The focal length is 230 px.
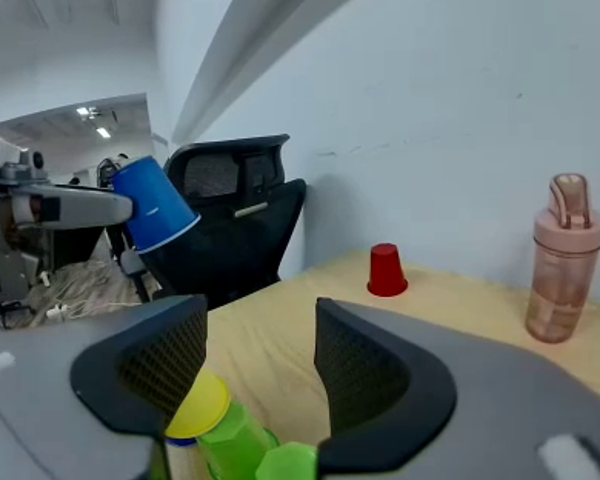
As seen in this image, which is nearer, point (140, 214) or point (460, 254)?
point (140, 214)

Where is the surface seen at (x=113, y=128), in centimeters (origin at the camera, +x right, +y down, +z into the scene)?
(-369.6, -206.7, 330.9)

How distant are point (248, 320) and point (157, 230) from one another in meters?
0.281

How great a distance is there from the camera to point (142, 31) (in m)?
1.618

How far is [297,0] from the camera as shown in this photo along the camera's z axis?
43.1cm

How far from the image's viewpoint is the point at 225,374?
30.5 cm

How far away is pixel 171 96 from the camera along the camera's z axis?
147.6 centimetres

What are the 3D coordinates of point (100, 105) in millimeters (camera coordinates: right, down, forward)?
(-2314, -1472, 1781)

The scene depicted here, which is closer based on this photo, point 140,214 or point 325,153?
point 140,214

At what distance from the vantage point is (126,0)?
3.784ft

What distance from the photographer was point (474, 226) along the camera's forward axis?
1.238ft

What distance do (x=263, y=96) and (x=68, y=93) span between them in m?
2.610

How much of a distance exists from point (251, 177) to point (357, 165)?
0.264 meters

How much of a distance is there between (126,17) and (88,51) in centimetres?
61.3

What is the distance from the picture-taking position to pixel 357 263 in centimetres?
54.4

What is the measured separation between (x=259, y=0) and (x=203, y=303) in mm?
780

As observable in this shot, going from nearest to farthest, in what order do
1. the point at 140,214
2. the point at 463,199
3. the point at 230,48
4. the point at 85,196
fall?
the point at 85,196
the point at 140,214
the point at 463,199
the point at 230,48

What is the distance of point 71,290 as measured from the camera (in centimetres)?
197.7

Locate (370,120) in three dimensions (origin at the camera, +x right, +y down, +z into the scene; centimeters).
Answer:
(16.3, -25.6, 46.5)

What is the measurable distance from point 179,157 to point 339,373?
462 mm

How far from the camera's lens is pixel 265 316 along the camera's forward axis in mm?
422

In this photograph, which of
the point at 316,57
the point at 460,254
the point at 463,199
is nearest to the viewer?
the point at 463,199

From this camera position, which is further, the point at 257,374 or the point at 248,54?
the point at 248,54
